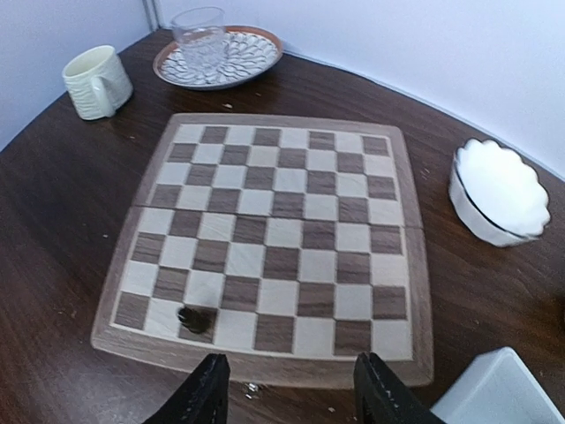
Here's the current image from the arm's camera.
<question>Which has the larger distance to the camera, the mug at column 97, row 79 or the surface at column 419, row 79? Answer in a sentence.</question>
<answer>The surface at column 419, row 79 lies farther out.</answer>
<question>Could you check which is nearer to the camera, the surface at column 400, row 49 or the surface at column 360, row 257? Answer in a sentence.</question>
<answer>The surface at column 360, row 257 is nearer.</answer>
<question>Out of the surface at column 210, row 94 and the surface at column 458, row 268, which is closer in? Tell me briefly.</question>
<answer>Should be the surface at column 458, row 268.</answer>
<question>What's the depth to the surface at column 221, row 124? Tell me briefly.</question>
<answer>Roughly 34.0 centimeters.</answer>
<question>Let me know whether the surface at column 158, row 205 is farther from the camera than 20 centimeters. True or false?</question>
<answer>true</answer>
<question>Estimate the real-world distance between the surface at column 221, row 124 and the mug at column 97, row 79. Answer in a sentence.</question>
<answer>That's roughly 20.0 centimeters.</answer>
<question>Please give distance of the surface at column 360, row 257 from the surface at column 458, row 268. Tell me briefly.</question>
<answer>About 11.6 centimeters.</answer>
